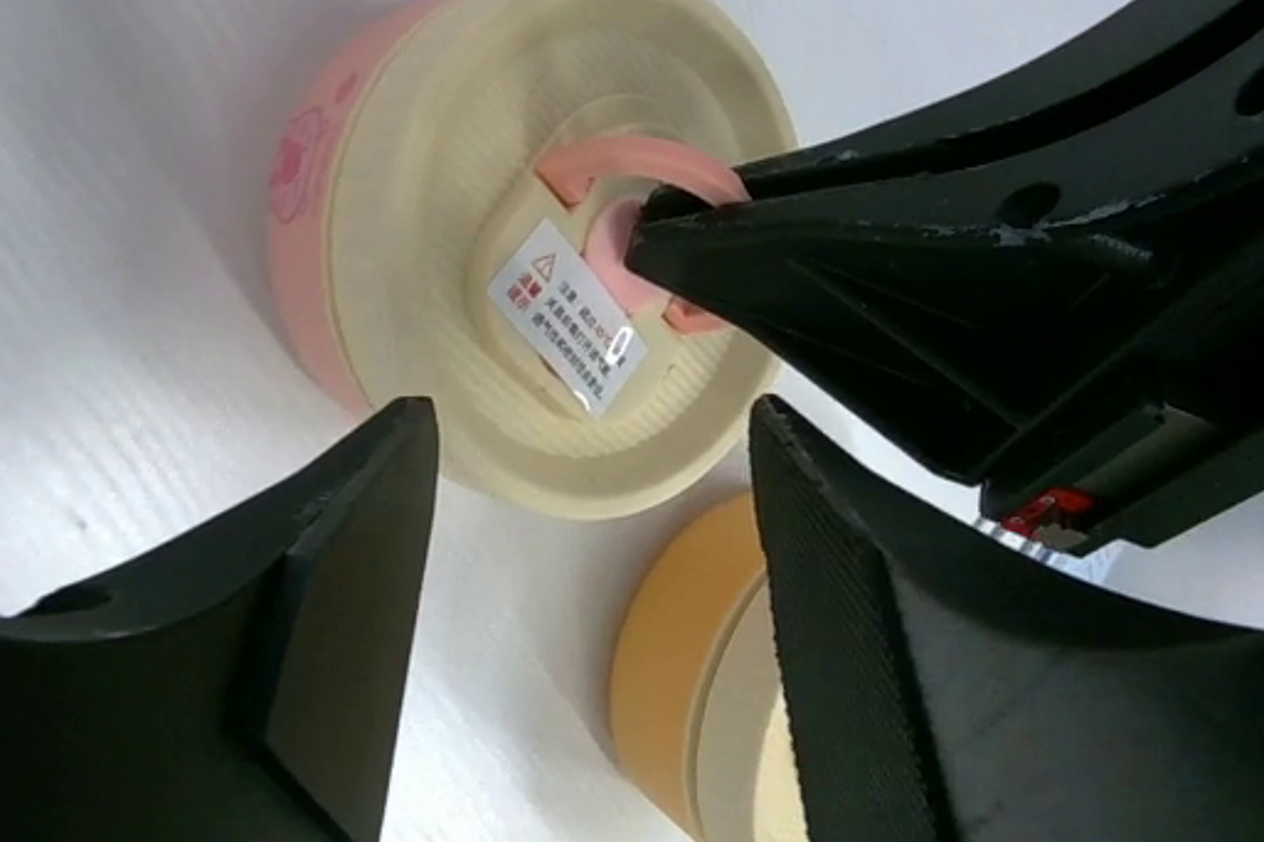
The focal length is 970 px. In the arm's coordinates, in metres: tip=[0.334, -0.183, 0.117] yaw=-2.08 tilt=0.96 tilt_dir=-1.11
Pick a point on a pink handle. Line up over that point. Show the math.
Pink handle: pixel (668, 161)
Spot straight below the gripper: (445, 375)
Gap right in the picture: about 0.036 m
Gap up in the picture: about 0.040 m
Picture right, in the arm's axes = (cos(yaw), sin(yaw)) = (cos(-2.08), sin(-2.08)) = (-0.487, -0.873)
Picture up, in the arm's axes = (-sin(yaw), cos(yaw)) = (0.873, -0.487)
Move = gap right * picture right + gap up * picture up = 0.036 * (-0.487, -0.873) + 0.040 * (0.873, -0.487) = (0.017, -0.051) m
New position = tip + move = (0.334, -0.183) + (0.017, -0.051) = (0.351, -0.234) m
Length of the move = sqrt(0.017^2 + (-0.051)^2) = 0.054 m
Lined up before the move (within 0.02 m)? 0.054 >= 0.02, so no
